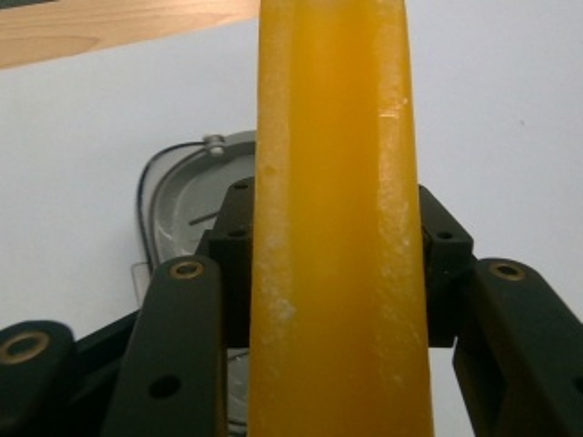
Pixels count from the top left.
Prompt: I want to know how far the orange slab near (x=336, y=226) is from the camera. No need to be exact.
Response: 7cm

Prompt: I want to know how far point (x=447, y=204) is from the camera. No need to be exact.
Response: 24cm

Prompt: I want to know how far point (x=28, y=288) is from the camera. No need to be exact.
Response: 19cm

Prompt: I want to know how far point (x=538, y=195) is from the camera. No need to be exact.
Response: 25cm

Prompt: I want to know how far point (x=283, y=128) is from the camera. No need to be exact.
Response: 8cm

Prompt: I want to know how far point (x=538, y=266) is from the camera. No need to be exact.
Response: 24cm

